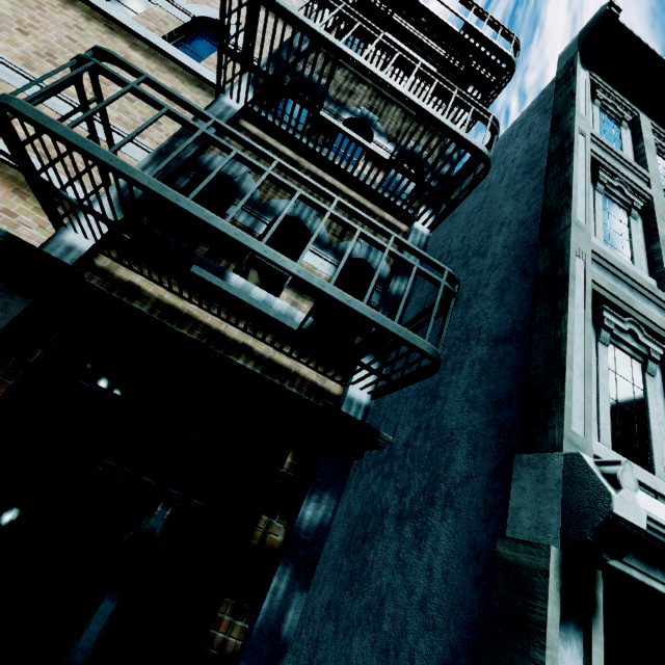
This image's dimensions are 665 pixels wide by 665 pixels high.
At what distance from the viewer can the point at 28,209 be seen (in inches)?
120

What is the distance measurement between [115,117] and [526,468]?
18.4 ft

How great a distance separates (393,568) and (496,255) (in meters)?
5.12

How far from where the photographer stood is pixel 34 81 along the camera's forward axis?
2082 mm

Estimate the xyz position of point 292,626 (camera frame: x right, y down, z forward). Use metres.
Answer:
(-0.30, 2.20, 2.49)

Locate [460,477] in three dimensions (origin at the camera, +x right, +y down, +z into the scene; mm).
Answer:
(1495, 1688, 3873)

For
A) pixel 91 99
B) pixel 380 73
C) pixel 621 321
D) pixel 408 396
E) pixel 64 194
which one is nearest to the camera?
pixel 64 194

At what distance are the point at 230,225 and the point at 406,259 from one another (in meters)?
1.32

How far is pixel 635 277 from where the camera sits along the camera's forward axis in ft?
14.4

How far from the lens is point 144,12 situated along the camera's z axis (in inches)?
177

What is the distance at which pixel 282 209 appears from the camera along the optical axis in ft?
13.4

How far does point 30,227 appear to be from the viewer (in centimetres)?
300

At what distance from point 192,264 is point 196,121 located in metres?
2.38

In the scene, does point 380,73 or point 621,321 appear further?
point 621,321

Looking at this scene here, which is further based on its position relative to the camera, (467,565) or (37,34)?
(37,34)

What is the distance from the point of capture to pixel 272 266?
12.9ft

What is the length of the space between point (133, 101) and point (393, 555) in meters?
6.37

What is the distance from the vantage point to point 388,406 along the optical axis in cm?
670

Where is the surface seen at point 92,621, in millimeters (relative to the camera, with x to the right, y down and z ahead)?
(-1680, 2030, 2332)

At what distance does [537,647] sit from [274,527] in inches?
78.7

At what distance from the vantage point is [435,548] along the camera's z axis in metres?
3.66

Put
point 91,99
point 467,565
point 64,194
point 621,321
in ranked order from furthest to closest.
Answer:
point 621,321 → point 467,565 → point 91,99 → point 64,194

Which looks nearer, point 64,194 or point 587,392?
point 64,194
